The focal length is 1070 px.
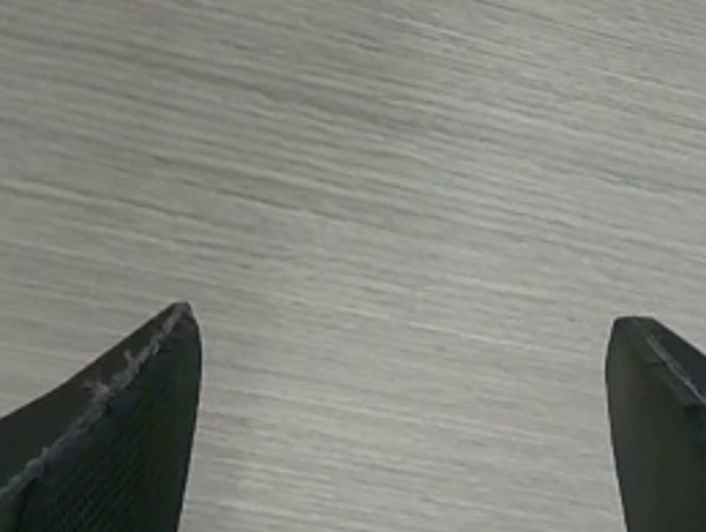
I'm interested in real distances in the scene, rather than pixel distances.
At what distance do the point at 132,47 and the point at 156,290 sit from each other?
0.069 meters

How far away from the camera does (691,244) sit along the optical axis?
316 millimetres

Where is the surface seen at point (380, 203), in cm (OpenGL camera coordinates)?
(0.8, 1.8, -31.0)

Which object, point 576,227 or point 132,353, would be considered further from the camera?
point 576,227

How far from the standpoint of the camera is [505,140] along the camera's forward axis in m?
0.306

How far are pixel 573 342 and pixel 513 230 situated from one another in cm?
4.0

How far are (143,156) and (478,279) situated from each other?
10.3cm

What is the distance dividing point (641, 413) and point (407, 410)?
0.654ft

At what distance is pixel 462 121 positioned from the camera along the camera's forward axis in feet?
1.000

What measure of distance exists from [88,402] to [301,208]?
0.199 m

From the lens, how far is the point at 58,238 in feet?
1.017

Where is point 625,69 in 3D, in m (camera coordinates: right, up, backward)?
(0.079, 0.057, -0.302)

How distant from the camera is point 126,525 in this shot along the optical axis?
0.381ft

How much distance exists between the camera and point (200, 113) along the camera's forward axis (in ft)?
0.992

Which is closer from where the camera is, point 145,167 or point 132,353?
point 132,353

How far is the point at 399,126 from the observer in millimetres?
305

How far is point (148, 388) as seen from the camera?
12.5 cm

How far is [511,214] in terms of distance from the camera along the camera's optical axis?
312 millimetres

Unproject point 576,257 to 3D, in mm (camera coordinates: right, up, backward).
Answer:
(67, 3, -316)

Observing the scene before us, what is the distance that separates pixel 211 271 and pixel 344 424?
0.201 ft
